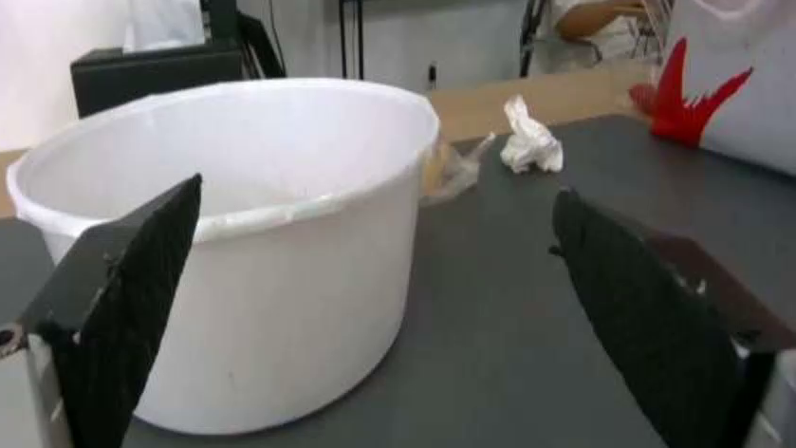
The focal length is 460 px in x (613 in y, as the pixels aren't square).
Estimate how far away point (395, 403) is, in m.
0.231
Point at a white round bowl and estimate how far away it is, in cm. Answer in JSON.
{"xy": [266, 241], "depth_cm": 17.6}
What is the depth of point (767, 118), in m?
0.404
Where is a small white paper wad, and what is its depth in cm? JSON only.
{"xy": [532, 139], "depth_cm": 43.4}
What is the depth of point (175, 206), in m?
0.111
